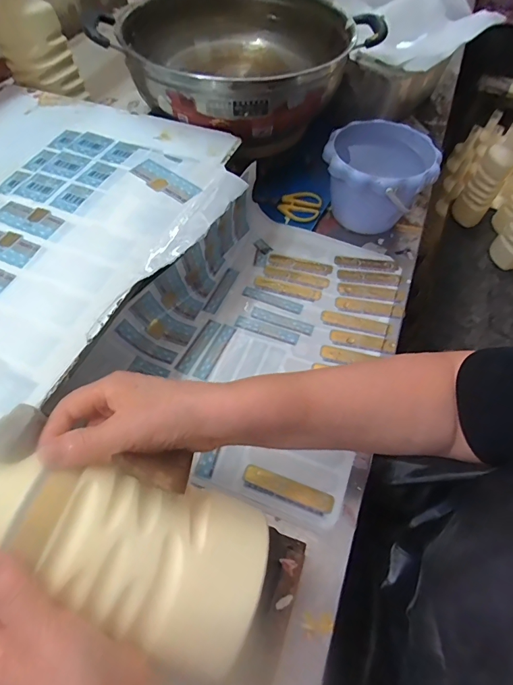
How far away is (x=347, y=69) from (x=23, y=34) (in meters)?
0.489

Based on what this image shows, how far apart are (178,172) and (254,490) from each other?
0.373m

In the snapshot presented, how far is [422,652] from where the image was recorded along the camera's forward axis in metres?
0.284

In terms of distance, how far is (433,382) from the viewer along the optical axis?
1.071 ft

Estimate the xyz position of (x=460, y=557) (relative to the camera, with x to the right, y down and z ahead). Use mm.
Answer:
(137, 145, 271)

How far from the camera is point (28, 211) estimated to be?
449mm

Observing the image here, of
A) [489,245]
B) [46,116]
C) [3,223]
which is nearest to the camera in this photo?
[3,223]

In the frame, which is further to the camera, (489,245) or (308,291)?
(489,245)

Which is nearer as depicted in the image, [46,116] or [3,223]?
[3,223]

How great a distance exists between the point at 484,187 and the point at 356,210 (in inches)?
22.35

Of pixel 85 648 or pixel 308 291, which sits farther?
pixel 308 291

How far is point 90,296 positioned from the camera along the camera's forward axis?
0.379 meters

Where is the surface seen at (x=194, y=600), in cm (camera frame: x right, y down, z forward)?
(-4.0, 16.8, 26.2)

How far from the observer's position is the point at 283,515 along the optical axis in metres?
0.400

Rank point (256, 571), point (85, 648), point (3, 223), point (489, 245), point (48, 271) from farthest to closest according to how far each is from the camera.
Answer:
1. point (489, 245)
2. point (3, 223)
3. point (48, 271)
4. point (256, 571)
5. point (85, 648)

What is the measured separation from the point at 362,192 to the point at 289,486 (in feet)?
1.259

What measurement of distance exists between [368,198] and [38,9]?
52.4cm

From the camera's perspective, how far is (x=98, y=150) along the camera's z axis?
508 mm

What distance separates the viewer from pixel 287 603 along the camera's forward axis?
1.076 ft

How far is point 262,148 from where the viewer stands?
569mm

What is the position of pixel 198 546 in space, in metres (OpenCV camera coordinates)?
(-0.038, 0.135, 0.267)

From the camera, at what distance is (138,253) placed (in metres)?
0.409

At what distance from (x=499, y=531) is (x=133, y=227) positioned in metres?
0.414
